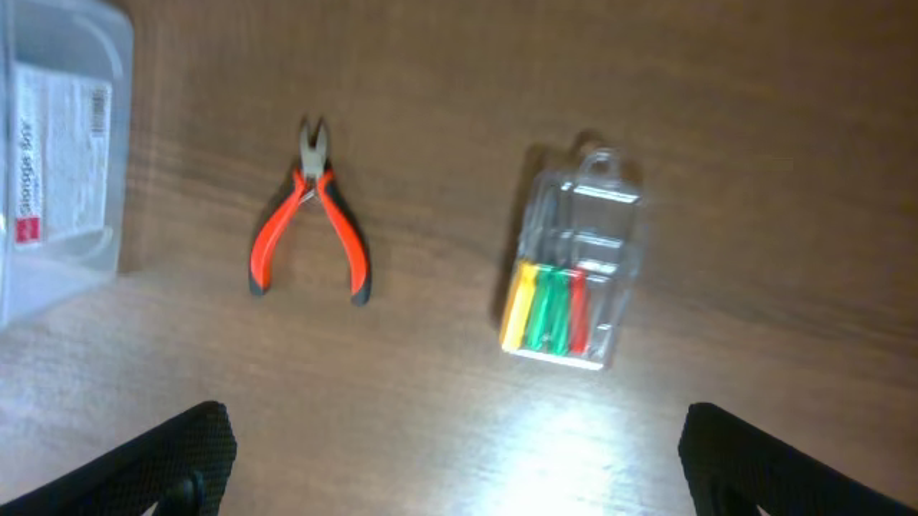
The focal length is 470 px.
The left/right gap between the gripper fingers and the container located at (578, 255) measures 74 mm to the right.
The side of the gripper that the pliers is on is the left.
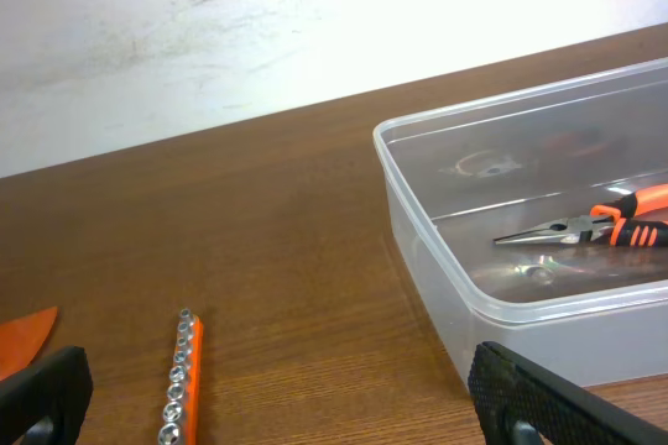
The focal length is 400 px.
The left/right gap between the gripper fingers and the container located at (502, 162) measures 175 mm to the right.
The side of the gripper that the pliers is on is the right.
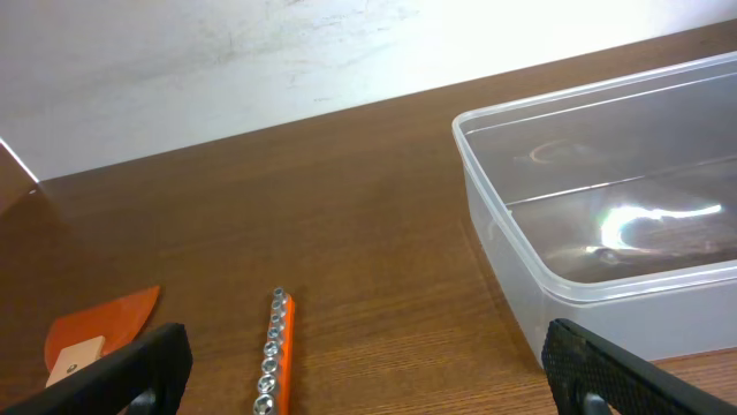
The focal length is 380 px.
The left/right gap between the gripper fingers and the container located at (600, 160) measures 202 mm to the right.
